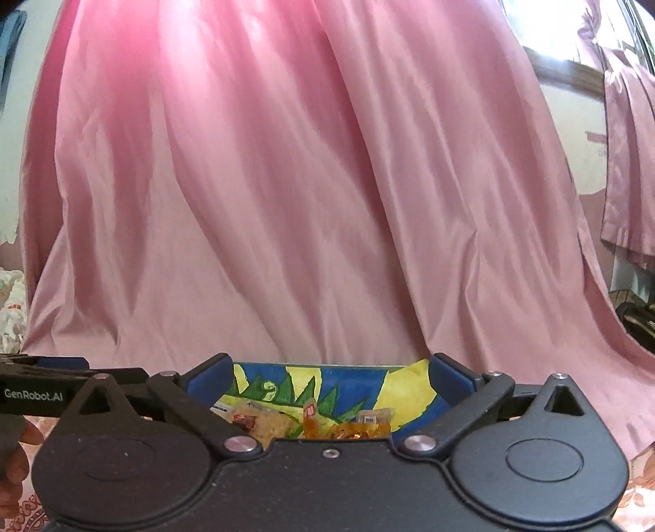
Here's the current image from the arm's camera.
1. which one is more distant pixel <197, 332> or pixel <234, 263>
pixel <197, 332>
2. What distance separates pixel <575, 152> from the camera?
roughly 41.8 cm
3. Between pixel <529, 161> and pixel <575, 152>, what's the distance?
roughly 26.5 cm
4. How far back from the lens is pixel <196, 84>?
roughly 33.8 cm
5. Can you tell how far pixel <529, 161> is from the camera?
roughly 31.5 cm
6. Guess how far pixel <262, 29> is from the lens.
roughly 34.4 cm
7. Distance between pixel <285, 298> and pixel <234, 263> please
roughly 8.7 cm
